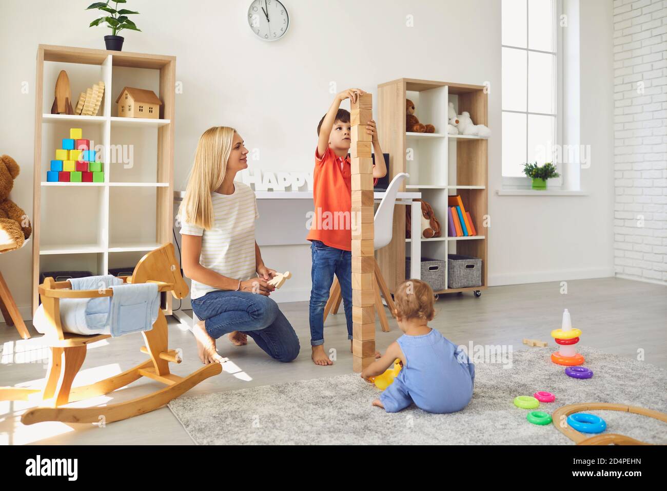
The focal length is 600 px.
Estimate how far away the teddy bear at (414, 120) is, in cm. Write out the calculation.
Opposite edges: (408, 99), (408, 132)
Physical size ≈ 21.8 cm
Size in the image = 132 - 99 = 33 px
Depth = focal length · physical size / size in the image = 600 · 21.8 / 33 = 396.4 cm
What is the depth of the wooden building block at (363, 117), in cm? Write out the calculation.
Opposite edges: (351, 117), (372, 117)
Physical size ≈ 7.8 cm
Size in the image = 372 - 351 = 21 px
Depth = focal length · physical size / size in the image = 600 · 7.8 / 21 = 222.9 cm
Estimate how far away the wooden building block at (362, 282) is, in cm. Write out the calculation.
Opposite edges: (352, 281), (374, 281)
Physical size ≈ 8.4 cm
Size in the image = 374 - 352 = 22 px
Depth = focal length · physical size / size in the image = 600 · 8.4 / 22 = 229.1 cm
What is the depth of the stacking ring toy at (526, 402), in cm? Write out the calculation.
Opposite edges: (513, 401), (539, 403)
Physical size ≈ 8.2 cm
Size in the image = √((539 - 513)² + (403 - 401)²) = 26 px
Depth = focal length · physical size / size in the image = 600 · 8.2 / 26 = 189.2 cm
